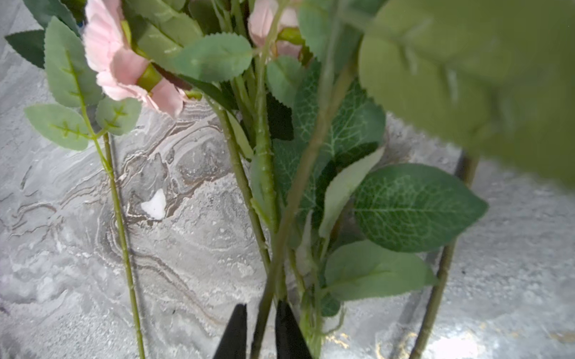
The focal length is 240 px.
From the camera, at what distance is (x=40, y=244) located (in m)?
0.187

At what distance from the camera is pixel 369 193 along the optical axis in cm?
9.8

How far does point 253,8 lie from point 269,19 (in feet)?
0.057

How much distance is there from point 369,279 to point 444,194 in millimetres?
42

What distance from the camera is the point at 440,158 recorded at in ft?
0.407

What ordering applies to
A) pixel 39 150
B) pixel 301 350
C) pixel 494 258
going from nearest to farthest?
pixel 301 350 < pixel 494 258 < pixel 39 150

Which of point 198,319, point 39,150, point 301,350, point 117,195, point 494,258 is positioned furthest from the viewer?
point 39,150

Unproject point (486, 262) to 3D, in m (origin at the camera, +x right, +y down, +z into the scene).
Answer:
(0.090, 0.035, 0.119)

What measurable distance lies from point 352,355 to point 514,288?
7.9 cm

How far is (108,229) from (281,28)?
7.04 inches

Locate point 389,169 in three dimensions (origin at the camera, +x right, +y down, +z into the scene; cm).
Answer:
(3.8, -0.3, 9.5)

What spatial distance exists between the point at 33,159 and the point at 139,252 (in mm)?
145

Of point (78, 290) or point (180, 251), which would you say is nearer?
point (180, 251)

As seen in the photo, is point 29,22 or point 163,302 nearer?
point 163,302

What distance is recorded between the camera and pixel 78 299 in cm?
17.3

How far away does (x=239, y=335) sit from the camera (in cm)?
7.4

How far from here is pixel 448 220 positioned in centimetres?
8.6

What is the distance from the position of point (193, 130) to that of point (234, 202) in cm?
5.5

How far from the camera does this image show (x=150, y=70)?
13.5 cm

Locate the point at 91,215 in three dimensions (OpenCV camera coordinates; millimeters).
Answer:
(-157, 27, 176)

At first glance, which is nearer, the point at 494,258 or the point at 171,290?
the point at 494,258

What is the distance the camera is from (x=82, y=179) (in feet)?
0.593

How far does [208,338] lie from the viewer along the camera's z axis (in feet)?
0.473
